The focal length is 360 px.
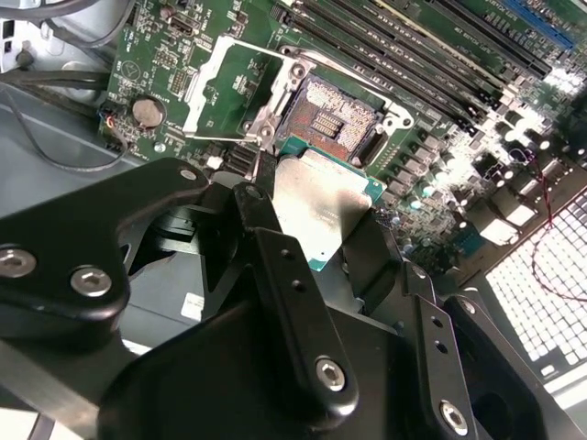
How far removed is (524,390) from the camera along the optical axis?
0.291 feet

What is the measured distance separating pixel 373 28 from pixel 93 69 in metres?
0.192

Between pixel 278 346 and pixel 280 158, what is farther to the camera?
pixel 280 158

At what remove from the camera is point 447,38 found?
21.8cm

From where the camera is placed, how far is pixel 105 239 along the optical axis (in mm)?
71

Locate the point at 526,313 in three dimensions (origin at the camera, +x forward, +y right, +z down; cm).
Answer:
(23.9, 15.6, 6.4)

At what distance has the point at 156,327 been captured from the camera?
0.579 feet

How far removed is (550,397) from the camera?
0.089 meters

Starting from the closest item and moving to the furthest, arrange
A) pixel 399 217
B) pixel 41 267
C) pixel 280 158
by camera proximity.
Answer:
1. pixel 41 267
2. pixel 280 158
3. pixel 399 217

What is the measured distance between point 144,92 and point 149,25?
0.140 feet

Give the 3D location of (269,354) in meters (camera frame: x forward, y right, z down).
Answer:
(0.071, -0.005, 0.027)

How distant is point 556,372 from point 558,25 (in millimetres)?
199

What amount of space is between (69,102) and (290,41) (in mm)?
170

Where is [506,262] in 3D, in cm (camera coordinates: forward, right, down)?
(27.0, 16.1, 3.3)

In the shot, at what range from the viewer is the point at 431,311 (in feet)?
0.326

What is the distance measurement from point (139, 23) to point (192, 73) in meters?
0.041

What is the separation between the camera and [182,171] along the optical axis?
4.10 inches

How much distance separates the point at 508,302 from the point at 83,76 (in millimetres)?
338

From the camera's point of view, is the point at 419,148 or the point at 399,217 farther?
the point at 399,217

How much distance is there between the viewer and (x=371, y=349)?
8.5 cm

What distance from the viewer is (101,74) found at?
0.823 feet

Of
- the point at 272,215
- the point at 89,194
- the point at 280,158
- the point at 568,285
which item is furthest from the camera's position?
the point at 568,285
